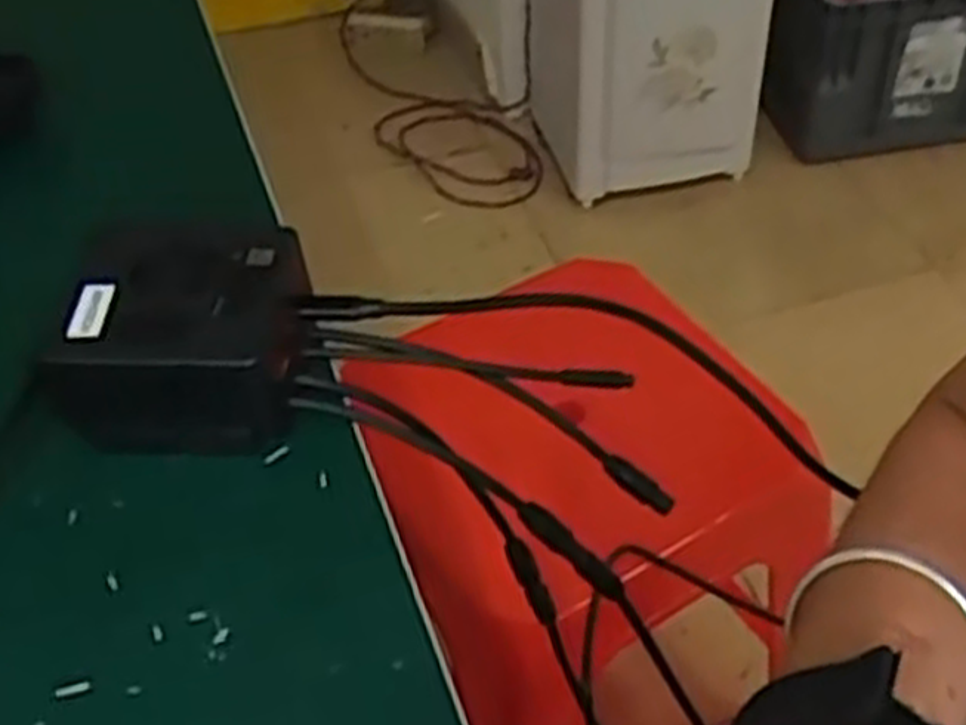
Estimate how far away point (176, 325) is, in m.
0.39
